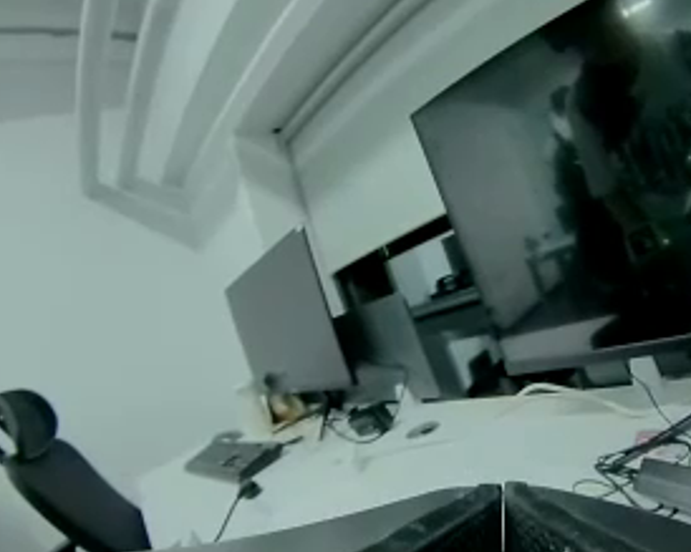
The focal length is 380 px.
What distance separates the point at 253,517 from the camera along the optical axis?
1.945 ft

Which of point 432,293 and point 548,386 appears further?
point 432,293

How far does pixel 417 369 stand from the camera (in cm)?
76.9

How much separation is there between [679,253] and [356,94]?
1086mm

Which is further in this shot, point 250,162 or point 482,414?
point 250,162

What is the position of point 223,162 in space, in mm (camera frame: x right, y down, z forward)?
(-497, -441, 1580)

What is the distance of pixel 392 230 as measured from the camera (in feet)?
3.761

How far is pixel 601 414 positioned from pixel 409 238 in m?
0.793

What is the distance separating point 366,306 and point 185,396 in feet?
4.445

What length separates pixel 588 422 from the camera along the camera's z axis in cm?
39.9

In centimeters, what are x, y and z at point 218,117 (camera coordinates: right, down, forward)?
(-54.3, -63.2, 159.6)

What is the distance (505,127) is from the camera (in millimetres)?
362

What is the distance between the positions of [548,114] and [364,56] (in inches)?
36.15

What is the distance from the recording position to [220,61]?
129.6 centimetres

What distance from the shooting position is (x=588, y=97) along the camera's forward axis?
282 millimetres

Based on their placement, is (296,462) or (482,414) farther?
(296,462)

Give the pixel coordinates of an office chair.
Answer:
(56, 467)

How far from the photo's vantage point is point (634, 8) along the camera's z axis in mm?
228
